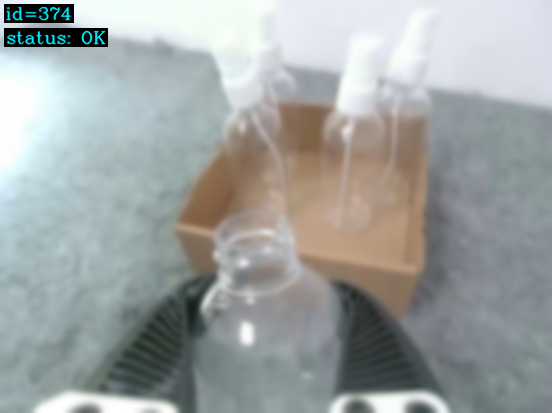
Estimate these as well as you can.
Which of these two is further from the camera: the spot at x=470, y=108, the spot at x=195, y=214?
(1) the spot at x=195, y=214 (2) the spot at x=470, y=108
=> (2) the spot at x=470, y=108
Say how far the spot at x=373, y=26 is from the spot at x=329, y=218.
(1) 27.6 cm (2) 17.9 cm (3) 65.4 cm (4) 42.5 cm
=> (1) 27.6 cm
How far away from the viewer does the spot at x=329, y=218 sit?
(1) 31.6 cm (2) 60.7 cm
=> (1) 31.6 cm
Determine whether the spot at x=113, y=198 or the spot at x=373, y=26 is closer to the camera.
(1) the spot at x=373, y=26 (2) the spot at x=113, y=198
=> (2) the spot at x=113, y=198
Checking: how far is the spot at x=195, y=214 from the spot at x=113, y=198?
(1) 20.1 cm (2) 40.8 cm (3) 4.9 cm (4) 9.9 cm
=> (4) 9.9 cm
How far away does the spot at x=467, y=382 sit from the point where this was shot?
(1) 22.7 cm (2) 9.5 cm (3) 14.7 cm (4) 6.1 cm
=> (1) 22.7 cm
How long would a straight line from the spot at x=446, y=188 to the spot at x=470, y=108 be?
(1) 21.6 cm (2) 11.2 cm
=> (2) 11.2 cm
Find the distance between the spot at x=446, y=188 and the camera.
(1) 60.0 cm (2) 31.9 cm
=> (2) 31.9 cm
